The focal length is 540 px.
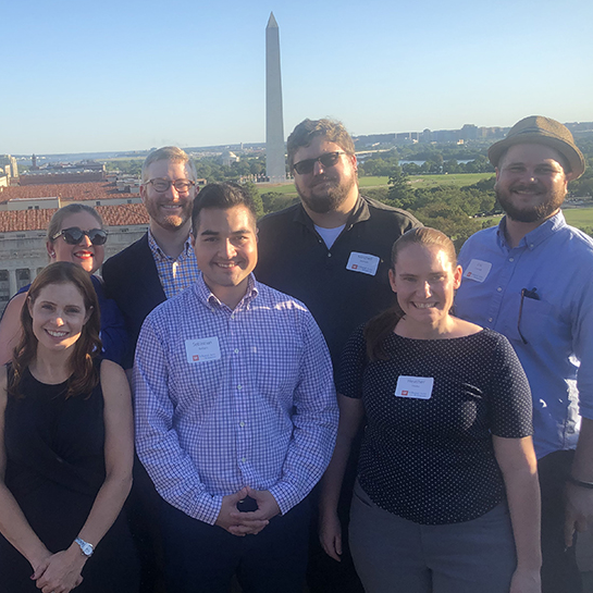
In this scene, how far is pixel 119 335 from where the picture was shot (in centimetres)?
266

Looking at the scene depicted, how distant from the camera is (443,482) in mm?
1957

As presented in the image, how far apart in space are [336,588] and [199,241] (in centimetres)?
189

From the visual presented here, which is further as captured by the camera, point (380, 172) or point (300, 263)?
point (380, 172)

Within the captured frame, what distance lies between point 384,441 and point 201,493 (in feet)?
2.38

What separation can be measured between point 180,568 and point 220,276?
1.14m

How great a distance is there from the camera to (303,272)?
3011mm

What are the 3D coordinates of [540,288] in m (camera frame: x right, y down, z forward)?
(1.07, -0.03, 2.35)

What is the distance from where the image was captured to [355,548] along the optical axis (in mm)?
2151

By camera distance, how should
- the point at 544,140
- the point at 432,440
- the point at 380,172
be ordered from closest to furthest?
the point at 432,440 < the point at 544,140 < the point at 380,172

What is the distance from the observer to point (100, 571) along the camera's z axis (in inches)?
83.2

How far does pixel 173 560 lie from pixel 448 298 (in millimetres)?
1477

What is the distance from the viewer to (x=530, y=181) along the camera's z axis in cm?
247

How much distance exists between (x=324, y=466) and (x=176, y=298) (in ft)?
3.06

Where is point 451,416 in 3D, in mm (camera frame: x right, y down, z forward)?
(555, 430, 1925)

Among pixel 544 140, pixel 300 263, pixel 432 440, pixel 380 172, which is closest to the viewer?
pixel 432 440

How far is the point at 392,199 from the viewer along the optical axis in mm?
36436

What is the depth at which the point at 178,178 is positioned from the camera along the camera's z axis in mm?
3233

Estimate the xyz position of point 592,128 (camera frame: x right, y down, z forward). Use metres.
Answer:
(31.55, -17.86, 57.52)

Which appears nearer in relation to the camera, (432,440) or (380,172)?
(432,440)

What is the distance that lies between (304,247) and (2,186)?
64.6m

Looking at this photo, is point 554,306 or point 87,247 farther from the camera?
point 87,247

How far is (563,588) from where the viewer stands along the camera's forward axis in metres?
2.35
